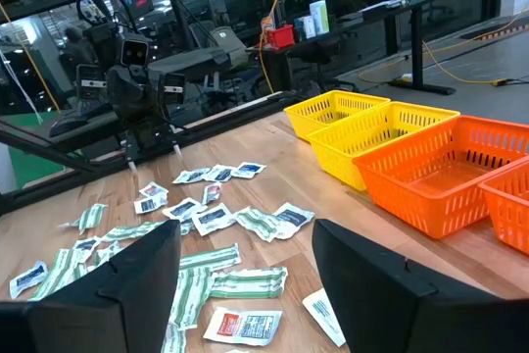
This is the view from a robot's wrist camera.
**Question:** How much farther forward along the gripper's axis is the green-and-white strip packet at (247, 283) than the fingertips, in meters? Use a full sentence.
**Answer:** Depth-wise, along the approach, the green-and-white strip packet at (247, 283) lies in front of the fingers by 0.162 m.

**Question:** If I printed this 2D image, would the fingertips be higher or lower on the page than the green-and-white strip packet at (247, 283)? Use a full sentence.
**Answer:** The fingertips are higher in the 2D image.

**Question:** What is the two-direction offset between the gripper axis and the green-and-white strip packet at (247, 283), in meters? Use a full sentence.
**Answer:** The in-plane displacement from the gripper axis to the green-and-white strip packet at (247, 283) amounts to 0.014 m to the right and 0.155 m down.

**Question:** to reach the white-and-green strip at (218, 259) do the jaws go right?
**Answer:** nope

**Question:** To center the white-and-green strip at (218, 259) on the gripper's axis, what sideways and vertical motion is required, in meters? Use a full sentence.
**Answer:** The in-plane displacement from the gripper axis to the white-and-green strip at (218, 259) amounts to 0.015 m to the left and 0.158 m down.

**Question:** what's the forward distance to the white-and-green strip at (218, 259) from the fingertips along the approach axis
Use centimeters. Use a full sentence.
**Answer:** Along the tool axis, the white-and-green strip at (218, 259) sits beyond the tool tip by 20.8 cm.

